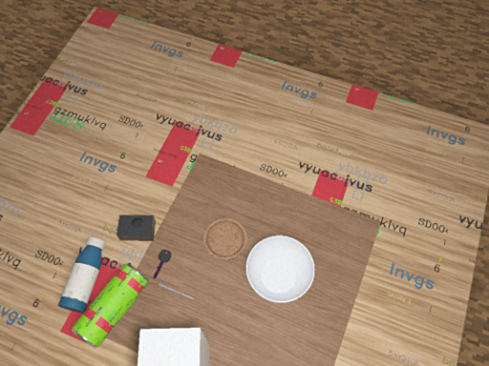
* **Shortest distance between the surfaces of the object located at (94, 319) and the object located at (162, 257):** 0.5 in
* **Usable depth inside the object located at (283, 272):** 1.9 in
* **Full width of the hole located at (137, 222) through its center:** 0.8 in
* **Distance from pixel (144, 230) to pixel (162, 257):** 2.3 in
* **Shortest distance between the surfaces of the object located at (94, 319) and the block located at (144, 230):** 2.0 in
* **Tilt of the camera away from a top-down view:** 26°
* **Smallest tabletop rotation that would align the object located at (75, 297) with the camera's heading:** 13°
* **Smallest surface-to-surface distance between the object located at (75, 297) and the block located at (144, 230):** 0.9 in
